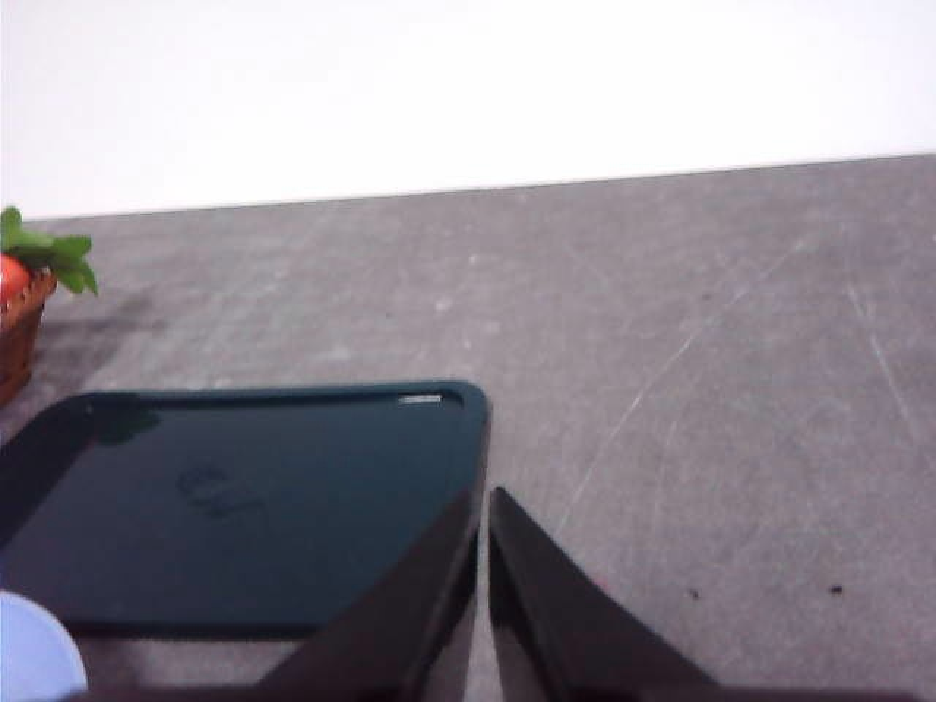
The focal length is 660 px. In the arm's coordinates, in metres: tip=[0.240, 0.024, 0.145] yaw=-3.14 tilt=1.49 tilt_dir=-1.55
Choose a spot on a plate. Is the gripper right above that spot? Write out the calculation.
Plate: at (31, 651)
Spot straight below the gripper: below the image
Offset right in the image ≈ -0.188 m
Offset up in the image ≈ 0.074 m
Image right, in the arm's axes = (cos(yaw), sin(yaw)) = (cos(-3.14), sin(-3.14)) = (-1.000, -0.002)
Image up, in the arm's axes = (-sin(yaw), cos(yaw)) = (0.002, -1.000)
Move = offset right · image right + offset up · image up = -0.188 · (-1.000, -0.002) + 0.074 · (0.002, -1.000) = (0.188, -0.074) m
Goal = tip + move = (0.240, 0.024) + (0.188, -0.074) = (0.428, -0.050) m
Length of the move = √(0.188² + (-0.074)²) = 0.202 m
Lined up (within 0.02 m)? 0.202 ≥ 0.02, so no
